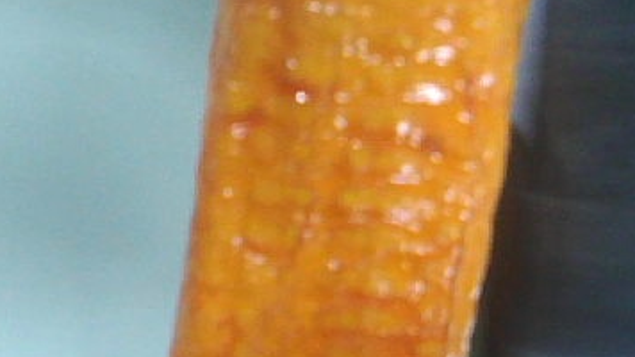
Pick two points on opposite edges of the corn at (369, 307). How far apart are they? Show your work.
Actual size ≈ 3.3 cm
Opposite edges: (185, 281), (473, 323)
Size in pixels = √((473 - 185)² + (323 - 281)²) = 291 px
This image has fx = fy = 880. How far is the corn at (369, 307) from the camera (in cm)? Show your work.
Distance = focal length × actual size / size in pixels = 880 × 3.3 / 291 = 10.0 cm
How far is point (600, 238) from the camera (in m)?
0.159
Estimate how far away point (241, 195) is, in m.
0.097
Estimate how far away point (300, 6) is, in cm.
9.4
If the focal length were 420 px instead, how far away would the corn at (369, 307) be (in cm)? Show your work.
Distance = focal length × actual size / size in pixels = 420 × 3.3 / 291 = 4.8 cm
